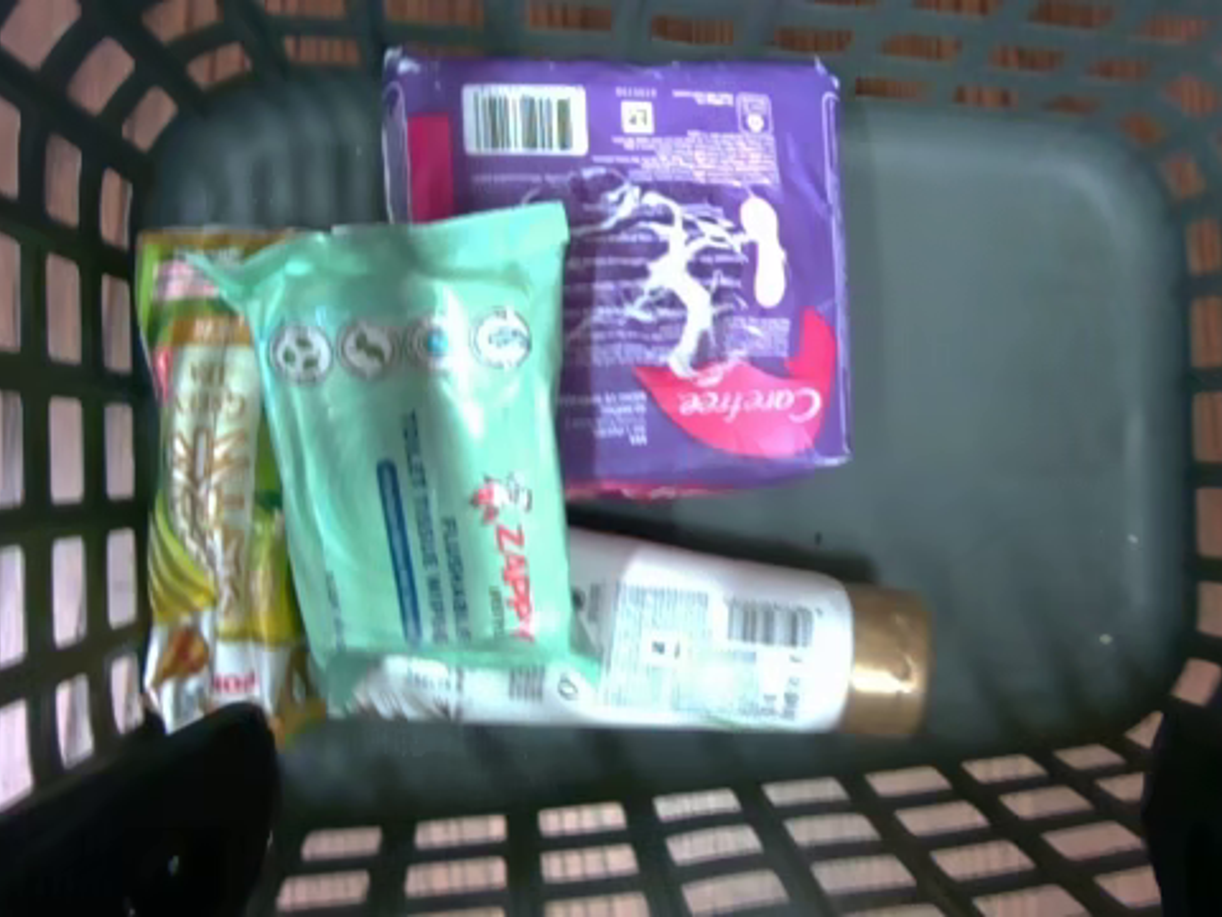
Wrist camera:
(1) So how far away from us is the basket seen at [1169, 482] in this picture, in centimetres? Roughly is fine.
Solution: around 32 centimetres
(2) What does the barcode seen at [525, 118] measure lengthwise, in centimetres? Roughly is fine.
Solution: around 3 centimetres
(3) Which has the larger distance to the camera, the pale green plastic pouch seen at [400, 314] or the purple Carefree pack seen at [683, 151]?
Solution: the purple Carefree pack
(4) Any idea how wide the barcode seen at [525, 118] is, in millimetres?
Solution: around 19 millimetres
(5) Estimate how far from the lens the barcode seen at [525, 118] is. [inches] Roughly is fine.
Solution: around 9 inches
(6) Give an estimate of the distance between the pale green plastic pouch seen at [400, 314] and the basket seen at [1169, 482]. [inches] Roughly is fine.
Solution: around 11 inches
